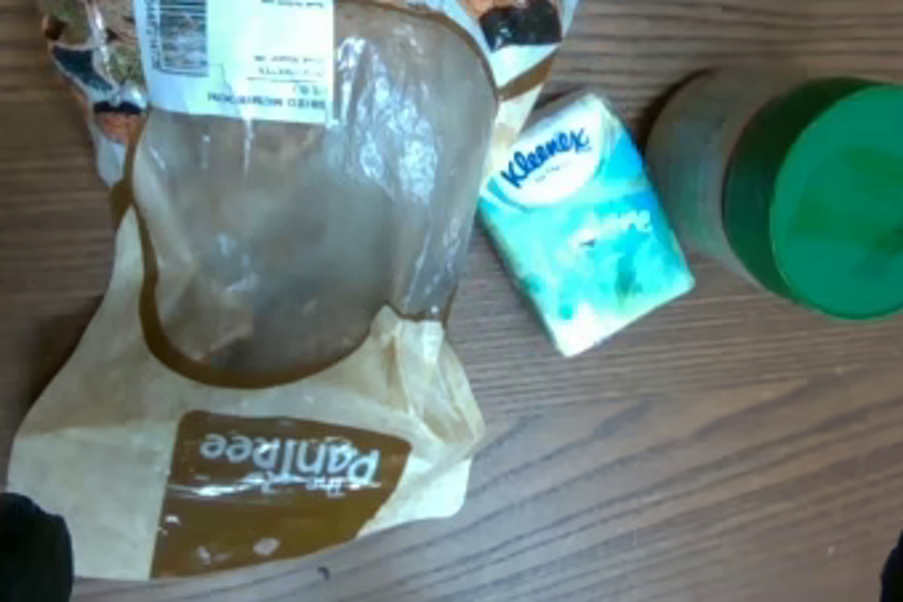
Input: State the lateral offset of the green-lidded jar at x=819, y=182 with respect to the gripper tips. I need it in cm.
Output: 9.3 cm right
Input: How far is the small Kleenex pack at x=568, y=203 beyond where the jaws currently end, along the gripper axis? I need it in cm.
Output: about 18.1 cm
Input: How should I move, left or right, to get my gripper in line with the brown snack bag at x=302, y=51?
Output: left
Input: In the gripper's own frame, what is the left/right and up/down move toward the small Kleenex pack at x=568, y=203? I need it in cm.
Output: 3.1 cm right; 3.8 cm down
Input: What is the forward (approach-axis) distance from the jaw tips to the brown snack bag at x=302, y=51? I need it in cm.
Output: about 14.9 cm
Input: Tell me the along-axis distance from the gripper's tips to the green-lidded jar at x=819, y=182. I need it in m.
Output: about 0.143 m
